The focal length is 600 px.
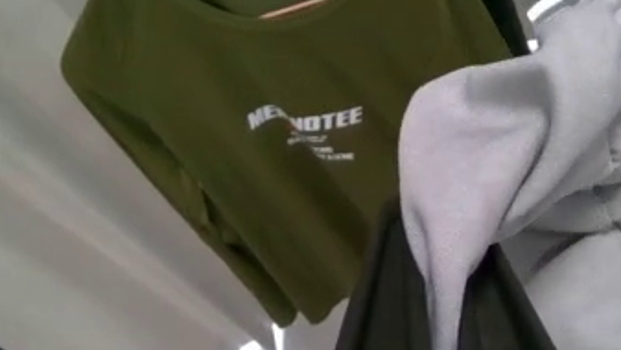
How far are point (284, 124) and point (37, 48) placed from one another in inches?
26.22

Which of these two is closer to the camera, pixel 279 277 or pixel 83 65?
pixel 83 65

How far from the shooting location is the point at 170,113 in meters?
0.70

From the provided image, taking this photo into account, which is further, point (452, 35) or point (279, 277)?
point (279, 277)

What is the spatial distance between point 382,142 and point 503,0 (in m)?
0.30

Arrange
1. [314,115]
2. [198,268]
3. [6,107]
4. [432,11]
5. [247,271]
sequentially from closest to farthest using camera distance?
[432,11], [314,115], [247,271], [6,107], [198,268]

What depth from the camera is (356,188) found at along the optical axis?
0.73 metres

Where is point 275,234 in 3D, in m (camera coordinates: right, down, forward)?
(-0.045, 0.083, 0.823)

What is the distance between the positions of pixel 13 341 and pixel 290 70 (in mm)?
943

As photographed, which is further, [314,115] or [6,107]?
[6,107]

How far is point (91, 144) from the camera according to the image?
123.9 cm

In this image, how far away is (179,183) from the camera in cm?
77.2

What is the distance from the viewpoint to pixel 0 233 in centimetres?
118.4

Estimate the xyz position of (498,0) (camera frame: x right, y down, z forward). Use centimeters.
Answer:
(25.8, -23.7, 81.2)

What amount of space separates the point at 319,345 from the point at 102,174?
65.5 cm

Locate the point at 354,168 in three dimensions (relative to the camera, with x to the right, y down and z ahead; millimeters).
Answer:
(55, -7, 712)

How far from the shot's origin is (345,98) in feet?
2.15

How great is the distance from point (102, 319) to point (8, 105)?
0.49 meters

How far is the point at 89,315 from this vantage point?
1322 millimetres

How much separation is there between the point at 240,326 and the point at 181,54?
1069mm

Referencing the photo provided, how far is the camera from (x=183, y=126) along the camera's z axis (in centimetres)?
71.6

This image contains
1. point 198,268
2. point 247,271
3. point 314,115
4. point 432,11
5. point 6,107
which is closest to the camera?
point 432,11

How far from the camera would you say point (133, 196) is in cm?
131.6
